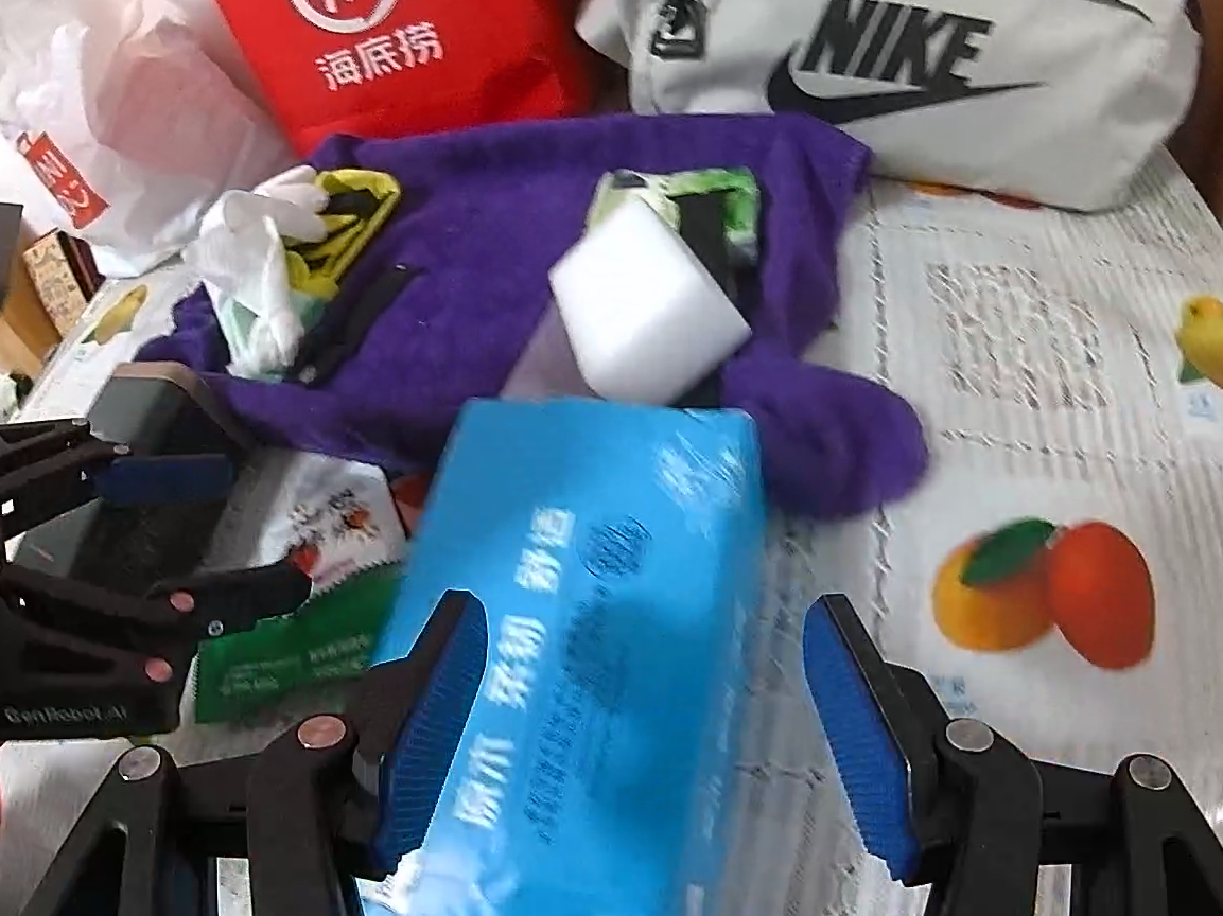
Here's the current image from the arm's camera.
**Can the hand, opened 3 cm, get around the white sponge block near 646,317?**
Nope

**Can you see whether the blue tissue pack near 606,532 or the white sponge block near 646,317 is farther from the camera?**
The white sponge block

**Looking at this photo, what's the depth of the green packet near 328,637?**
21.2 cm

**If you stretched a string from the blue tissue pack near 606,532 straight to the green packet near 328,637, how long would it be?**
13.3 cm

